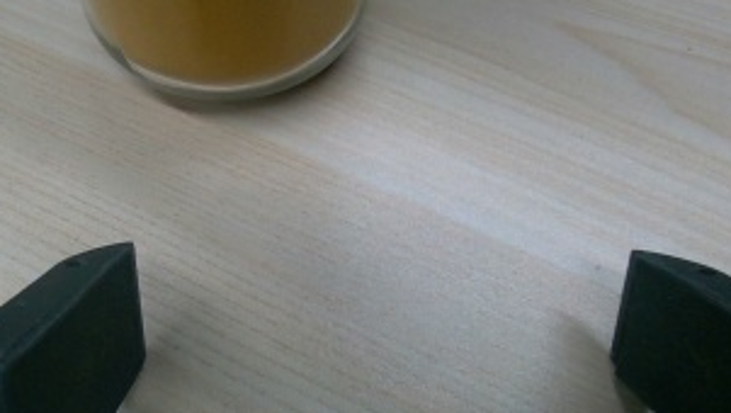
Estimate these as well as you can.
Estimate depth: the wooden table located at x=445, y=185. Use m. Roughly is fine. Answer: About 0.16 meters
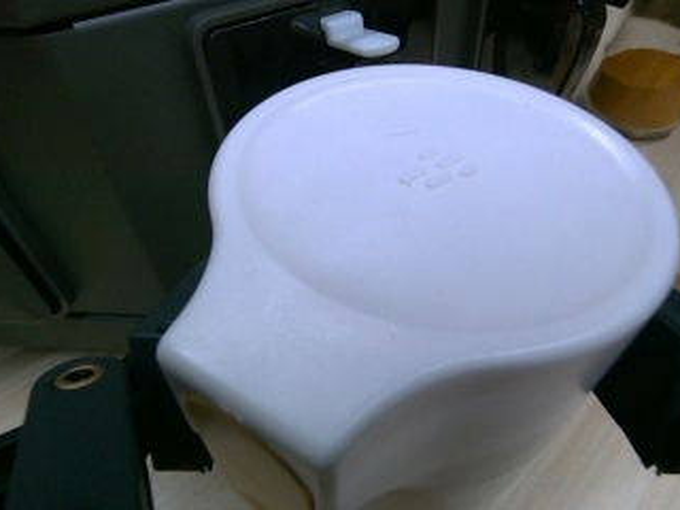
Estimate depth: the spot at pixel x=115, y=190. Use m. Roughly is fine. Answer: About 0.11 meters
